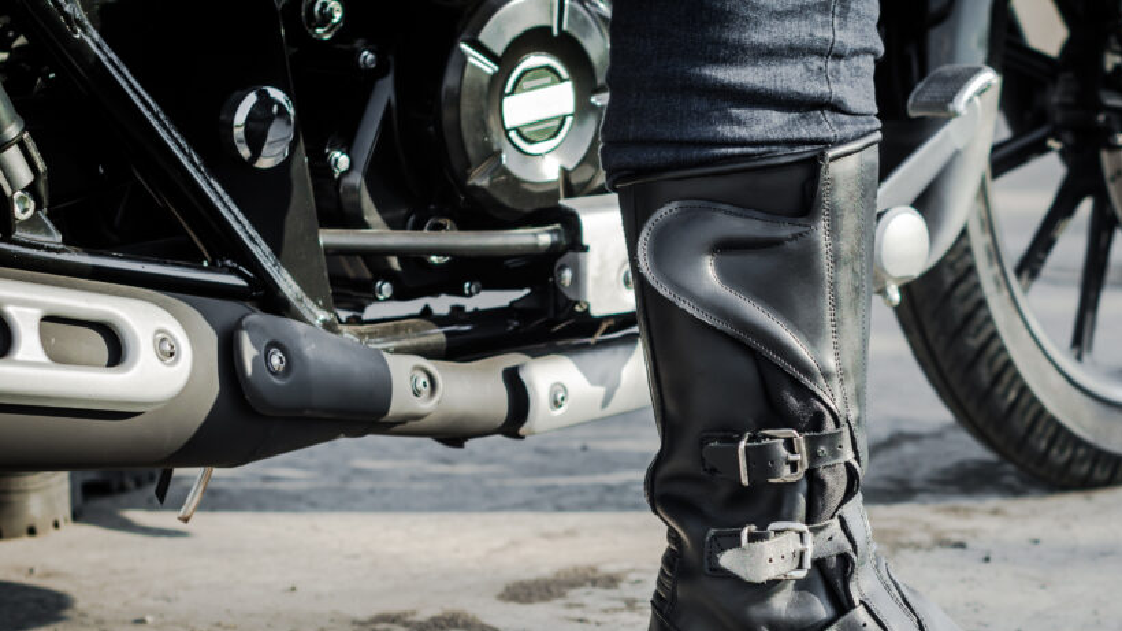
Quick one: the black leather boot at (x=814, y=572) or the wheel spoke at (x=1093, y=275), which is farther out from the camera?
the wheel spoke
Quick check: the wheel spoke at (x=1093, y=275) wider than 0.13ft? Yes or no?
no
